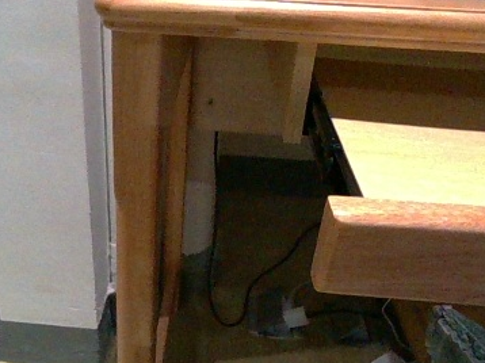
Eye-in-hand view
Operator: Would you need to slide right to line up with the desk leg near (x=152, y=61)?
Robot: No
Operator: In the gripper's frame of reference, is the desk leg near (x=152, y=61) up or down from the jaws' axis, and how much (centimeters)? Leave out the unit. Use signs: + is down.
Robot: 3.7
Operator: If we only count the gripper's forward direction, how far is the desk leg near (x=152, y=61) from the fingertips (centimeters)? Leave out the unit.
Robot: 32.5
